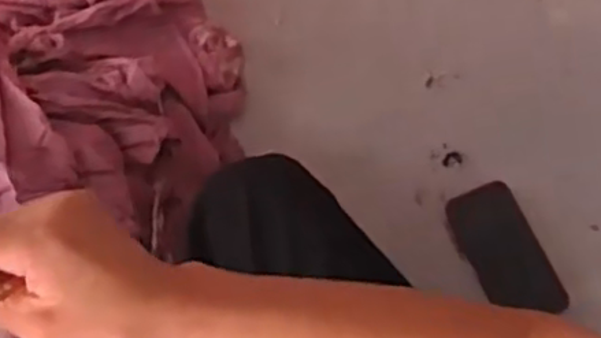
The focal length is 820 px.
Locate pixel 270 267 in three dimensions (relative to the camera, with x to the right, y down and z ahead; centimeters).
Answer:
(-2.3, 7.4, 61.9)

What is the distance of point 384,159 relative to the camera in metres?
0.97

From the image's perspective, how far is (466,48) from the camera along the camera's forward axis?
3.327ft

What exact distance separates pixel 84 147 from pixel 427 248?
39.6 cm

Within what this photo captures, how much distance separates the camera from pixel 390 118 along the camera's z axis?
0.99m

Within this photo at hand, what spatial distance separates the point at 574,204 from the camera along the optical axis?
3.106 feet

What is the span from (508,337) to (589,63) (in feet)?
2.18

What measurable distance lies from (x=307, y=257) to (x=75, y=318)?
269mm

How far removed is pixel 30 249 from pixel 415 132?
26.76 inches

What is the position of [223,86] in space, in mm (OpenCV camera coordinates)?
(-90, -97, 973)

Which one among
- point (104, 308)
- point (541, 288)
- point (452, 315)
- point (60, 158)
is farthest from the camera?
point (541, 288)

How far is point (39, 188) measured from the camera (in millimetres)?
741

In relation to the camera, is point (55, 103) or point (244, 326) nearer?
point (244, 326)

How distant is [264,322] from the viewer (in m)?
0.42

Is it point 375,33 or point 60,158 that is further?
point 375,33

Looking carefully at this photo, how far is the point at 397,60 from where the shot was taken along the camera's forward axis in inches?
40.20

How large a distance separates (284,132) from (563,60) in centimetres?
35.2

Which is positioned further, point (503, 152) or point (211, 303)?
point (503, 152)

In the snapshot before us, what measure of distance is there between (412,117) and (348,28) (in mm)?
148

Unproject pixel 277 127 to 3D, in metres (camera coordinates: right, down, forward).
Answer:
(-0.028, -0.050, 0.995)

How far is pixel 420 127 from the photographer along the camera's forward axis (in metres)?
0.98

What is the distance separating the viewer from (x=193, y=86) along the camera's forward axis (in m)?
0.96

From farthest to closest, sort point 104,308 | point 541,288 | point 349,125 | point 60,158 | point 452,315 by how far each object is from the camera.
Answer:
point 349,125 → point 541,288 → point 60,158 → point 452,315 → point 104,308
